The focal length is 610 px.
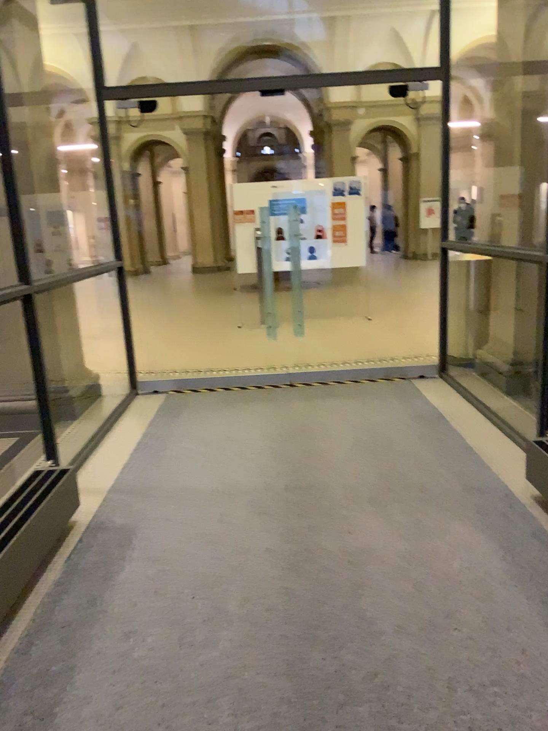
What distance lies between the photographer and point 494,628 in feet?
6.74

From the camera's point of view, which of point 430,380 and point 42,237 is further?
point 430,380

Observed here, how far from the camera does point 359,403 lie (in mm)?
4562

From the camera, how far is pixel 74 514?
3.03 metres

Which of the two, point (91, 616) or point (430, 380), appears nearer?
point (91, 616)

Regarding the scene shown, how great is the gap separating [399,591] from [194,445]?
1.94m

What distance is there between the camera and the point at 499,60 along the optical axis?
172 inches

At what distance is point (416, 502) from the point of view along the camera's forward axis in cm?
299

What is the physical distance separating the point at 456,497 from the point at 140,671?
1.75 meters

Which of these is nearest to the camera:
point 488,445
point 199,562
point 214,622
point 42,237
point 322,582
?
point 214,622

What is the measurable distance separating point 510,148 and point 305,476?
294 cm

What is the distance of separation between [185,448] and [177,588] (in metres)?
1.55

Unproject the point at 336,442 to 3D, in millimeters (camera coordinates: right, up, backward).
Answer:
(406, -540, -3838)

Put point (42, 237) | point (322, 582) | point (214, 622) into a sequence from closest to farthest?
point (214, 622) < point (322, 582) < point (42, 237)

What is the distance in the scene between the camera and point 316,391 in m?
4.88

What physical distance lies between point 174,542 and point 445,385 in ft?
9.09

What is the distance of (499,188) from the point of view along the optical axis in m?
4.59

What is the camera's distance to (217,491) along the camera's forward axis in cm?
326

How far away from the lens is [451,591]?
7.44 ft

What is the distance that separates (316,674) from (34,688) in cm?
88

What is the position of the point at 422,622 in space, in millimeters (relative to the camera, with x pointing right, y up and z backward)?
(520, -921, -2104)

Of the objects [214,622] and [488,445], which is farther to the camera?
[488,445]

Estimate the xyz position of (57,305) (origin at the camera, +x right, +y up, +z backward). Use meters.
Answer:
(-1.71, 0.41, -4.80)
